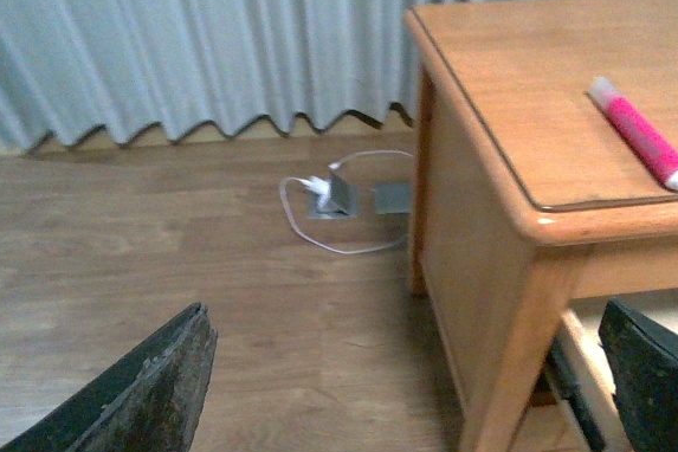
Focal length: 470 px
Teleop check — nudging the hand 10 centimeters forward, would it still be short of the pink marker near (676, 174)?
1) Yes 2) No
1
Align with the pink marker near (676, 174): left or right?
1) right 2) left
1
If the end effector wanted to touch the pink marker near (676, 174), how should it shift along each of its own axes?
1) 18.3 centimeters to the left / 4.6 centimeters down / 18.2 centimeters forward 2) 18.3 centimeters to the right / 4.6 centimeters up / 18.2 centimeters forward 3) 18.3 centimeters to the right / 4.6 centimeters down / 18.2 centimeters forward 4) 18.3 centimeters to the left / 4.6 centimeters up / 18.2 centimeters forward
3
